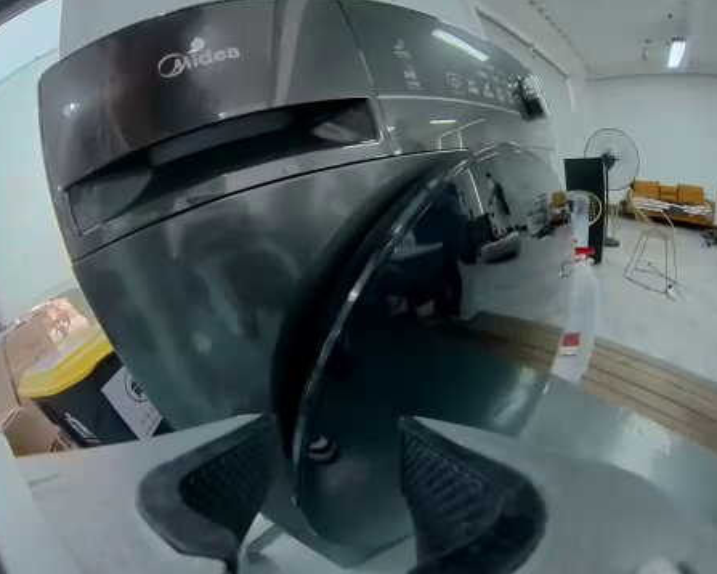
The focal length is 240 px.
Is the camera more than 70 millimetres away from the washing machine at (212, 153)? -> Yes.
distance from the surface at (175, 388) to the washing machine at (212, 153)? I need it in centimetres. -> About 15.1 centimetres.
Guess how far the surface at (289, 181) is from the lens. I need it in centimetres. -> About 12.8 centimetres.
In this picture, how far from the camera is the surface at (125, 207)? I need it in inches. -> About 3.7 inches.
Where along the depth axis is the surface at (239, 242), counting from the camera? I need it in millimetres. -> About 123 millimetres.
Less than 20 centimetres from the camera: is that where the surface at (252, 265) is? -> Yes.
